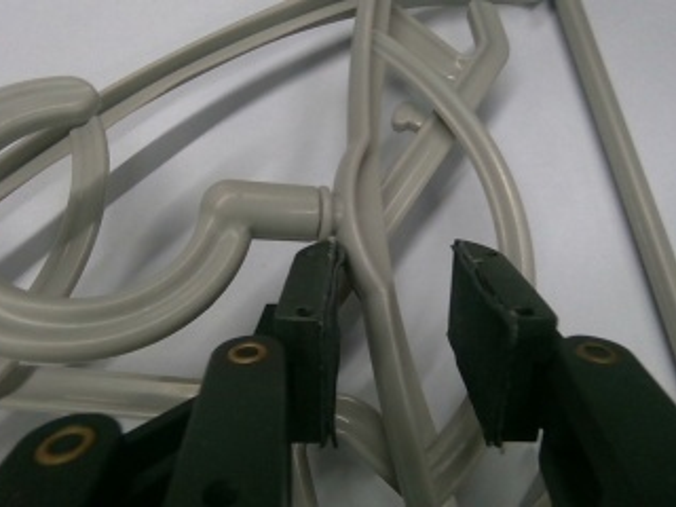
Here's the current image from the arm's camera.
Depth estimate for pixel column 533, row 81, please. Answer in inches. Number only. 6.6
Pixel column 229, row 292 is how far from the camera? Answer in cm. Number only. 13.8
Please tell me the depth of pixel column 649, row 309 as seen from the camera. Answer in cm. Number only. 13.3
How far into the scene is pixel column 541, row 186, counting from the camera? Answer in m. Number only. 0.150
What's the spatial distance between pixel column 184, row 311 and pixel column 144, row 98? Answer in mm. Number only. 107
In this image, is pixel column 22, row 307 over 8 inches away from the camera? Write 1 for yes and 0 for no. 0
